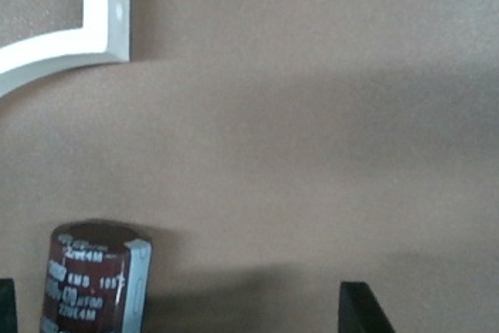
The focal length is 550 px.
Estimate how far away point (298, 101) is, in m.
0.172
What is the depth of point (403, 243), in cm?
17.2
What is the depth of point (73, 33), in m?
0.149
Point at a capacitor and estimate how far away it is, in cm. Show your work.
Location: (91, 315)
Edges: (42, 309), (142, 321)
Size in pixels = sqrt((142 - 42)^2 + (321 - 309)^2) = 101 px
True size: about 2.8 cm
Distance from the camera = focal length * true size / size in pixels = 550 * 2.8 / 101 = 15.2 cm
